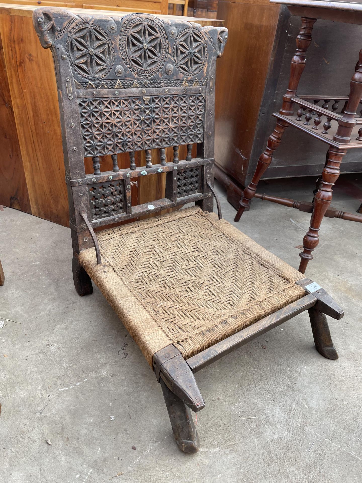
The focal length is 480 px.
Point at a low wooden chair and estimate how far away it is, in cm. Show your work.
Pixel: (172, 250)
Opposite edges: (97, 17), (195, 450)
Size in pixels = √((195 − 97)² + (450 − 17)²) = 444 px
Real size ≈ 106.0 cm
Depth = focal length × real size / size in pixels = 480 × 106.0 / 444 = 114.6 cm
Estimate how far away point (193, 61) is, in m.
1.20
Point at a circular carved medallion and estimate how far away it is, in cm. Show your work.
Pixel: (144, 45)
Opposite edges: (139, 16), (148, 76)
Size in pixels = √((148 − 139)² + (76 − 16)²) = 61 px
Real size ≈ 14.0 cm
Depth = focal length × real size / size in pixels = 480 × 14.0 / 61 = 110.2 cm
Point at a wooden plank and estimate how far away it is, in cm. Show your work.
Pixel: (250, 333)
Opposite edges: (190, 366), (314, 297)
Size in pixels = √((314 − 190)² + (366 − 297)²) = 142 px
Real size ≈ 30.8 cm
Depth = focal length × real size / size in pixels = 480 × 30.8 / 142 = 104.1 cm
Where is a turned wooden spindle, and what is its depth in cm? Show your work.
Pixel: (283, 111)
Opposite edges: (238, 219), (313, 18)
Size in pixels = √((313 − 238)² + (219 − 18)²) = 215 px
Real size ≈ 67.3 cm
Depth = focal length × real size / size in pixels = 480 × 67.3 / 215 = 150.3 cm
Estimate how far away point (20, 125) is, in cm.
155.0
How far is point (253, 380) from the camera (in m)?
1.19
